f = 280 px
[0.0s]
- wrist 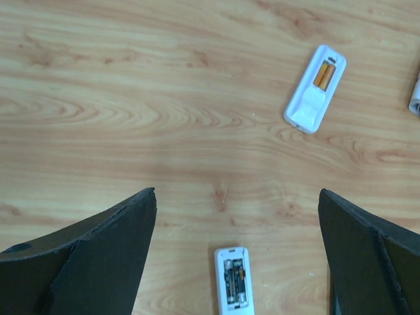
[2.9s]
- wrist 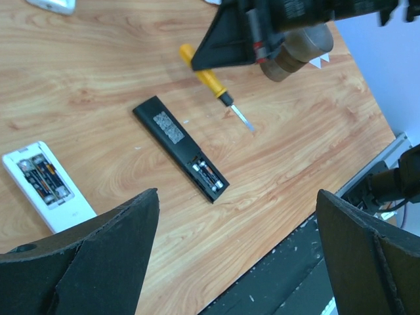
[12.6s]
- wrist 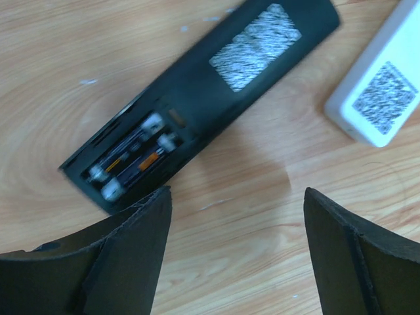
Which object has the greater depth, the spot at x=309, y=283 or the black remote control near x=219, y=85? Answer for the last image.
the spot at x=309, y=283

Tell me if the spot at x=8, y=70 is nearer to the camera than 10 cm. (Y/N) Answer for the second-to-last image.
N

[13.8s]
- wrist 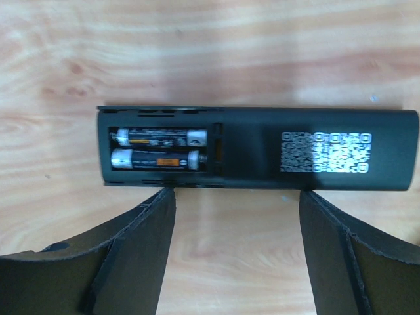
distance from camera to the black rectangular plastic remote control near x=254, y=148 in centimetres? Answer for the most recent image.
about 13.0 cm

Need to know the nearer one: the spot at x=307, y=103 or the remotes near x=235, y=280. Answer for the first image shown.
the remotes near x=235, y=280

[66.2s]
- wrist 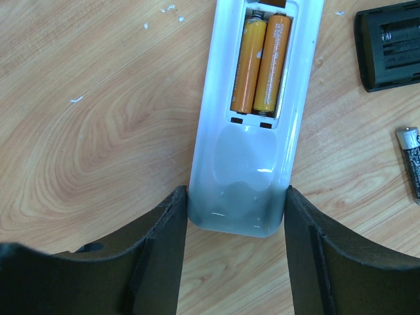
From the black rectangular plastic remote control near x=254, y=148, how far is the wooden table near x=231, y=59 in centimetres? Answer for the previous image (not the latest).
about 4.4 cm

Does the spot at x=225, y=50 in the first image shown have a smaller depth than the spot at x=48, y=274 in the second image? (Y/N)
N

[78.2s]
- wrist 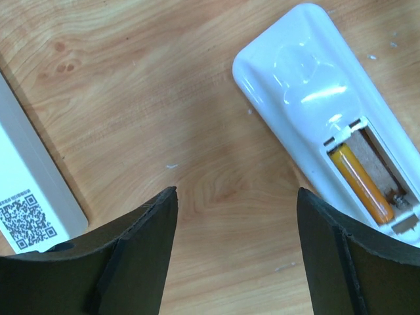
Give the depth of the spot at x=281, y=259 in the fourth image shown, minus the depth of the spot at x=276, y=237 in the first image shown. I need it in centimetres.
-17.8 cm

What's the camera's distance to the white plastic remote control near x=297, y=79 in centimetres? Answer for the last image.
about 12.0 cm

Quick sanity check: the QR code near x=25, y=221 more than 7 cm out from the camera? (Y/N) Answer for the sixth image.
Y

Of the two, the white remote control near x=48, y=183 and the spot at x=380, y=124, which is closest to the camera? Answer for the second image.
the white remote control near x=48, y=183

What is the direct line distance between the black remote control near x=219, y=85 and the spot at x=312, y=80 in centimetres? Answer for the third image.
about 5.5 cm

